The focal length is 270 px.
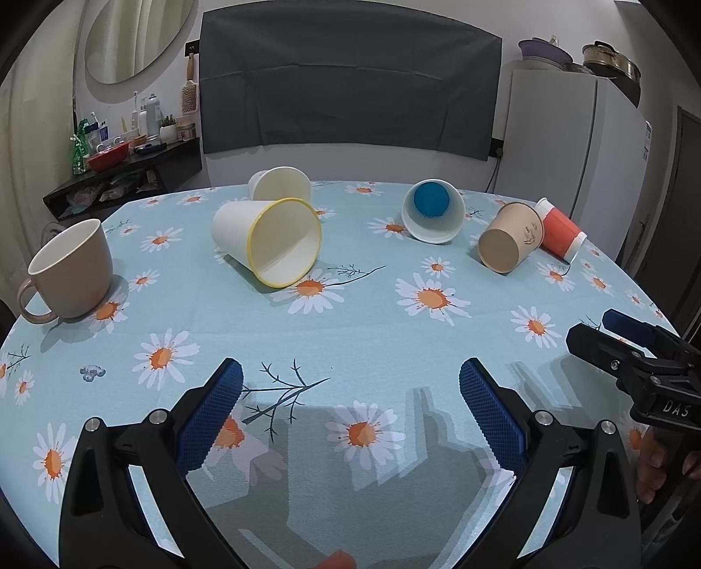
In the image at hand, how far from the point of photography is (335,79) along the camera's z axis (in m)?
0.736

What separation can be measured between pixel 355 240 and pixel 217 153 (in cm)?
86.7

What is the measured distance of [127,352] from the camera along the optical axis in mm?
147

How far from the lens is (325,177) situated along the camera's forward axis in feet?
3.149

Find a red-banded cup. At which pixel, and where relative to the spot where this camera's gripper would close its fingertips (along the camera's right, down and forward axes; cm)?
(561, 234), offset (30.1, -10.6, 16.1)

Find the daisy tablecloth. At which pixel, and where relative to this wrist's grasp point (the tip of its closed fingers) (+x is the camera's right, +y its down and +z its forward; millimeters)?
(373,333), offset (17, -1, 57)

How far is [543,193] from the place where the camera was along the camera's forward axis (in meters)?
0.759

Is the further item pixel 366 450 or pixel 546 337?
pixel 546 337

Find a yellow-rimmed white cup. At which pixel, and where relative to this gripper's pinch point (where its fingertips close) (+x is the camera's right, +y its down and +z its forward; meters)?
[272,241], offset (-0.064, -0.071, 0.087)

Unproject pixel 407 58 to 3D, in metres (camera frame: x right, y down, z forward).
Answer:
(0.209, -0.818, 0.701)

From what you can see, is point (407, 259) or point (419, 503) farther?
point (407, 259)

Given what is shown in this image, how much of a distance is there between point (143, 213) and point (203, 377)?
1.269 feet

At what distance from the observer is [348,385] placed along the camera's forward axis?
153mm

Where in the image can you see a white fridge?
(570, 145)

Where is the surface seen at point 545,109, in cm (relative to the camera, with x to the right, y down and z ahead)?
(72.3, -65.0, 63.5)

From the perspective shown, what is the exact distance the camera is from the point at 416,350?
0.177 metres

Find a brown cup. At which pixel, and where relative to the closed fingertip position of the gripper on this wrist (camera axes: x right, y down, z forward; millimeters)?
(511, 243), offset (163, -77, 105)

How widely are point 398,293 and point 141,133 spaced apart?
1123 millimetres

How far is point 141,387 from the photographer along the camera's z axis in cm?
12.8

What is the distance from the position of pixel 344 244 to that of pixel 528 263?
235 mm

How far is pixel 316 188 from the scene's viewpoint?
1.450 ft

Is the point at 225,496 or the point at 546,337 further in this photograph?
the point at 546,337

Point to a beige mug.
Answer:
(68,274)
